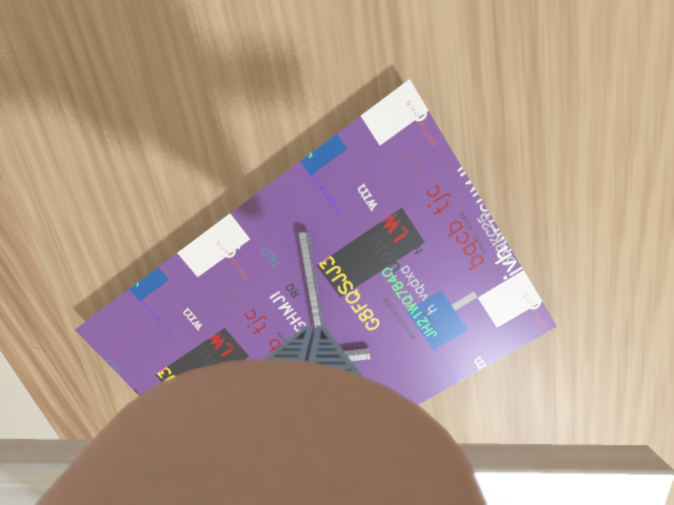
### How far does the book seen at (372, 261) lie from the point of view of this shot, in millimeters? A rough figure will do. Digits only.
154

### I'd like the distance from the camera to the hex key seen at (315, 290). Answer in millimeters. A rough figure will do. Digits only.
153

### How far is pixel (34, 161) from where the picture was taken, in millimeters? A rough figure will do. Digits only.
155

### Distance of pixel (110, 130) from camera < 300 millimeters? Answer yes or no.
yes

